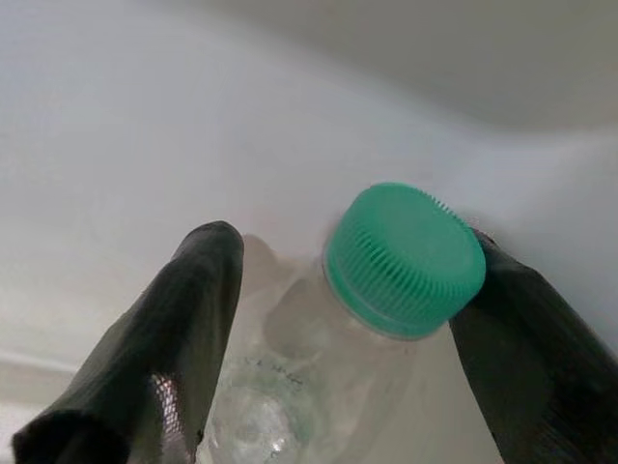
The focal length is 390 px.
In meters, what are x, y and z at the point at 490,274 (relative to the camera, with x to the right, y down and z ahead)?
(0.034, 0.009, 0.074)

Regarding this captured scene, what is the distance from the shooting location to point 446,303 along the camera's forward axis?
0.070 metres

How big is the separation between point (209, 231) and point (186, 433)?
0.038 metres

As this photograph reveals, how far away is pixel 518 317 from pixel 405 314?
0.071 feet

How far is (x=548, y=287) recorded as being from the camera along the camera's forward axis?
7.0cm

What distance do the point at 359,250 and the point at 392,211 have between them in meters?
0.011

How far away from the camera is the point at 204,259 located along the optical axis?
0.237ft

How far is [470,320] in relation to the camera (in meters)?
0.084

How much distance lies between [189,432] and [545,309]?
0.063 metres

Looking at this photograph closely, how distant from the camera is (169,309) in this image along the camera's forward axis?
6.2cm

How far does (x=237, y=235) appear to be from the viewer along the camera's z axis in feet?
0.283

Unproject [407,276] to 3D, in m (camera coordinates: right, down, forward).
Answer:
(0.017, 0.009, 0.070)

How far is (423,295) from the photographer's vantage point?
0.070 meters

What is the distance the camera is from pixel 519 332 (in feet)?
0.242

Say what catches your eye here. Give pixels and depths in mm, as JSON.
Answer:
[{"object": "green cap", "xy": [405, 258], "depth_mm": 70}]
